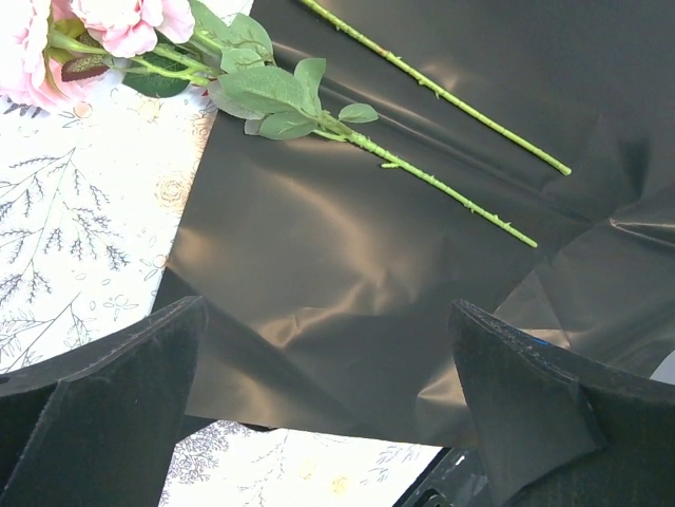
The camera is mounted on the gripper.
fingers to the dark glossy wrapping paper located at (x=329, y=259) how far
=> About 0.178 metres
